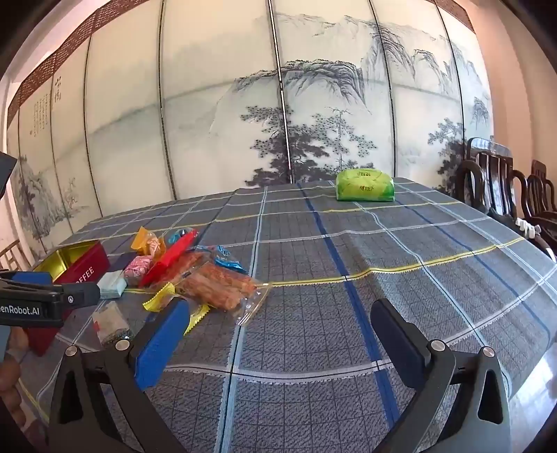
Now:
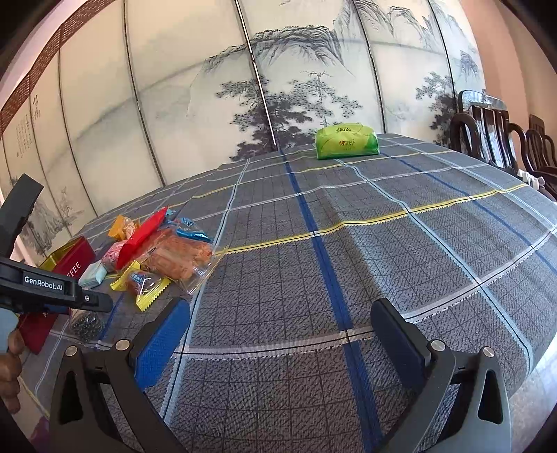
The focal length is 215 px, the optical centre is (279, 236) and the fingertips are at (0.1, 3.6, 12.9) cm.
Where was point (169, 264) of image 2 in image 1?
[211, 292]
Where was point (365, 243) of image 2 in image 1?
[389, 290]
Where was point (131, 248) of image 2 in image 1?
[162, 267]
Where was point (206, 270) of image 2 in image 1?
[252, 303]
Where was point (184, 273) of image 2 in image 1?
[229, 303]
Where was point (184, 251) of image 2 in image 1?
[226, 281]
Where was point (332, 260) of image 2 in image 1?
[363, 303]
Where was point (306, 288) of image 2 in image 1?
[344, 326]
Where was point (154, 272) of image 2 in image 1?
[192, 298]
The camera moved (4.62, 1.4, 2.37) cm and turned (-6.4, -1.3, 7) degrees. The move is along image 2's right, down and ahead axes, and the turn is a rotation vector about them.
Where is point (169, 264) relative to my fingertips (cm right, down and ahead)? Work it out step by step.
Same point in image 1: (211, 292)
Lens distortion: too large to triangulate
Estimated depth: about 18.1 cm
Right of the camera: about -10.3 cm
Down from the camera: about 2.6 cm
From the fingertips = (right, down, depth) - fingertips = (-10.3, 2.6, 18.1) - (0.1, 3.6, 12.9) = (-10.4, -1.0, 5.2) cm
Between the fingers? no
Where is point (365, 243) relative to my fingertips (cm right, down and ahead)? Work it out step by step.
Same point in image 1: (389, 290)
Lens distortion: too large to triangulate
Estimated depth: about 16.9 cm
Right of the camera: about 7.2 cm
Down from the camera: about 0.6 cm
From the fingertips = (right, down, depth) - fingertips = (7.2, 0.6, 16.9) - (0.1, 3.6, 12.9) = (7.1, -3.0, 4.0) cm
Between the fingers? no
